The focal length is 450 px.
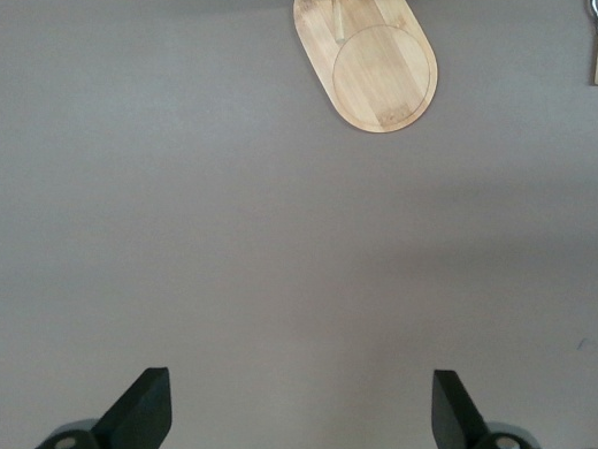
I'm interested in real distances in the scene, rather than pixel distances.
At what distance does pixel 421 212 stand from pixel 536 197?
0.501 feet

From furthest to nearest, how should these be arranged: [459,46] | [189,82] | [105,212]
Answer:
[105,212] > [189,82] > [459,46]

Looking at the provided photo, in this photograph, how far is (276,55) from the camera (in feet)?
1.848

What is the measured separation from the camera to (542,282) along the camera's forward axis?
23.12 inches

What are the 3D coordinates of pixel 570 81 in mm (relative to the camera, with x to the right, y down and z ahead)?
(343, -181, 537)

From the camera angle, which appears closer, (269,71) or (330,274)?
(269,71)

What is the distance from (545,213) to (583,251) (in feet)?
0.252

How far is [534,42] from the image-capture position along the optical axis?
0.532 meters

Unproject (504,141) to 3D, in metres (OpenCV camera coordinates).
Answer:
(0.265, -0.108, 0.558)

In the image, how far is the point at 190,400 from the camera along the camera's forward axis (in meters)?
0.665

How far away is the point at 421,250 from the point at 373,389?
0.217 metres

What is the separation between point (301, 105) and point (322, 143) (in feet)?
0.179

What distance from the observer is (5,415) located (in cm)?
69.4

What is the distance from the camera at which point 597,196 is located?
0.560 metres

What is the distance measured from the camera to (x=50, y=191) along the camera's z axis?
62.2 centimetres

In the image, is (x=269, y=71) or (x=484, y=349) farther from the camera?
(x=484, y=349)

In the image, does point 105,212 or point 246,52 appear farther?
point 105,212

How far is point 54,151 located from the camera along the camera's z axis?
610mm

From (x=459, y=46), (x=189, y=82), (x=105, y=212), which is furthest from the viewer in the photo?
(x=105, y=212)

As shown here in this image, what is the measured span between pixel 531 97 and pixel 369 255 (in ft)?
0.950

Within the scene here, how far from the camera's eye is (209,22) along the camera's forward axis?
56.3cm

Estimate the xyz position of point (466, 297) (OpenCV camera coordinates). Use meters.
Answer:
(0.231, 0.101, 0.600)

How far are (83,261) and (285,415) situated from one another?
0.362m
